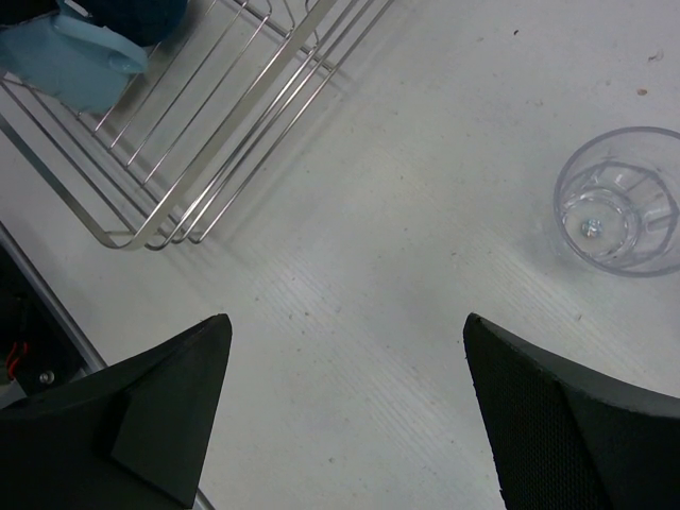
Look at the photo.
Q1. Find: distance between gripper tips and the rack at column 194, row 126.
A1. 0.34 meters

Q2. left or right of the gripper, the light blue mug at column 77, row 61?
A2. Left

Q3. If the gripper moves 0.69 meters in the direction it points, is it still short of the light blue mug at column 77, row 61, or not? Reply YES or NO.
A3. NO

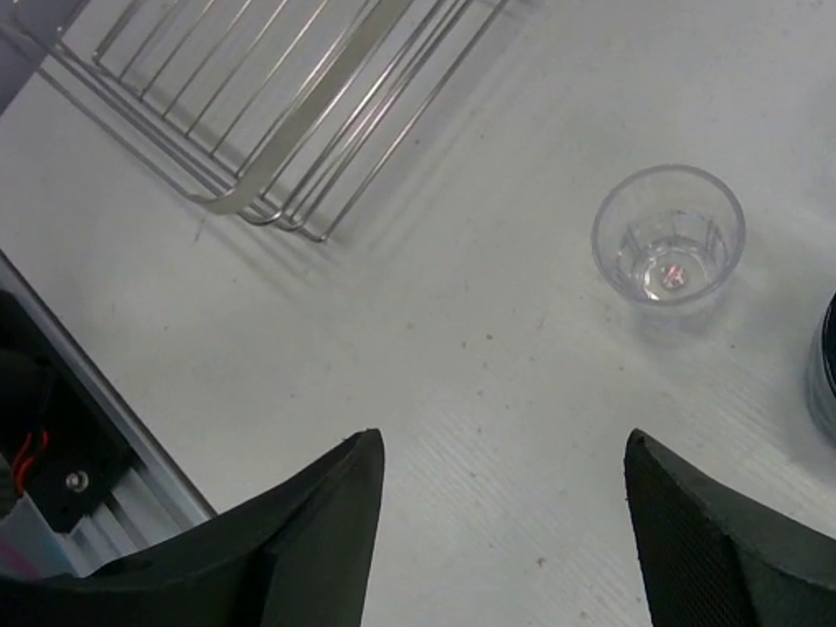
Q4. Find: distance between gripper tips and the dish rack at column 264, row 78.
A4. 0.41 meters

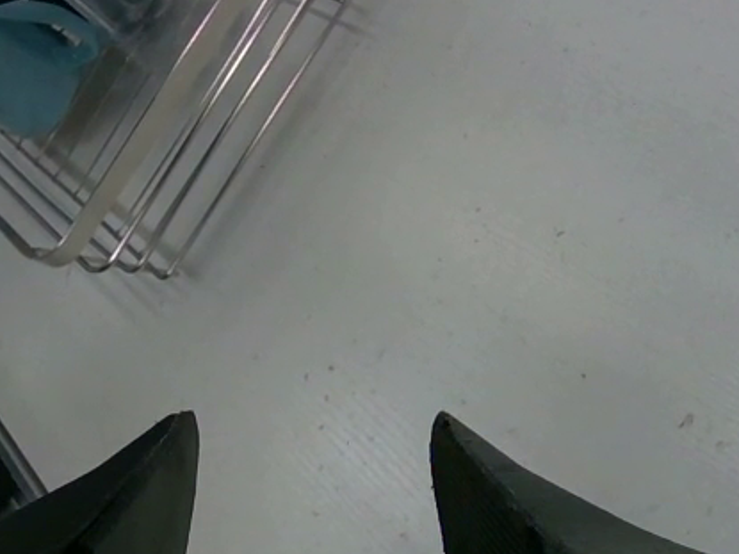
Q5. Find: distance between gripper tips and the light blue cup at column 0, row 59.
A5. 0.41 meters

